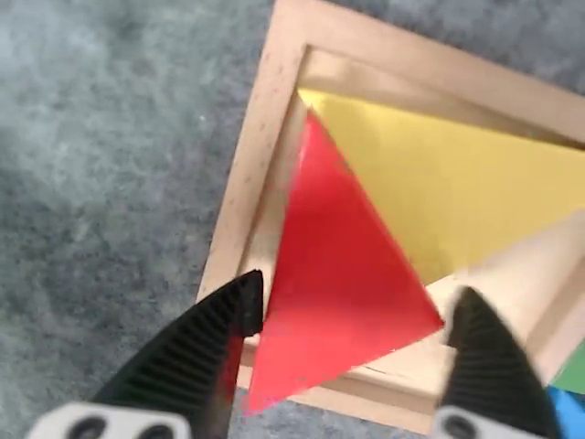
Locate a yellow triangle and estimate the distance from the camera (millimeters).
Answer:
[439, 183], 114 millimeters

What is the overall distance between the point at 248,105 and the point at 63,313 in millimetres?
97

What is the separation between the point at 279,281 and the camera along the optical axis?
11.2cm

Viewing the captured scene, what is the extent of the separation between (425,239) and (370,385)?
0.214 feet

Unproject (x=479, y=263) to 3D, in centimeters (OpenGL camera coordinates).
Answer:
(5.6, -1.4, -13.1)

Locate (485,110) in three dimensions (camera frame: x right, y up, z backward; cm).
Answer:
(5.0, 2.9, -11.1)

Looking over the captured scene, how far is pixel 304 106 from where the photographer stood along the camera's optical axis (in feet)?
0.374

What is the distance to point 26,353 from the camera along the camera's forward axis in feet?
0.493

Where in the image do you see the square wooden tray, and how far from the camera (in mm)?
[245,196], 122 mm

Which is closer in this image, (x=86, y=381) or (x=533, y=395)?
(x=533, y=395)

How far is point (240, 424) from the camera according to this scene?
16.4 cm

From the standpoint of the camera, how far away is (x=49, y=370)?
15.4cm

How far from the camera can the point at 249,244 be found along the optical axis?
5.18 inches

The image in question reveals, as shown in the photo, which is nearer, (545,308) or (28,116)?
(28,116)

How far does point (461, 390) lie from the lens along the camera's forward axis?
0.273 ft

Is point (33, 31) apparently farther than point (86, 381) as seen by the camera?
No

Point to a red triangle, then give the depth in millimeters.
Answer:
(334, 269), 111 millimeters

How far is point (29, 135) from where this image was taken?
0.117 metres

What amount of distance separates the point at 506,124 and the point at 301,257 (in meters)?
0.067
